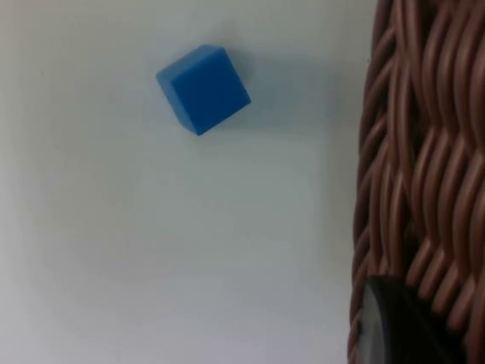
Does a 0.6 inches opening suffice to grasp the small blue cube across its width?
no

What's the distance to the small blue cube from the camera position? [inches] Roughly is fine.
approximately 9 inches

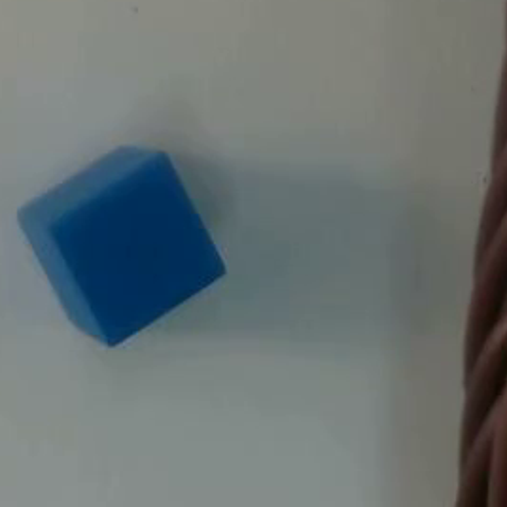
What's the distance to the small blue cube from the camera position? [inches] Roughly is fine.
approximately 9 inches

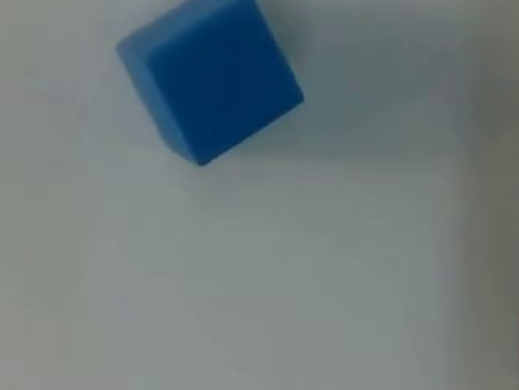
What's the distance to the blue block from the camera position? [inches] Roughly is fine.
approximately 9 inches

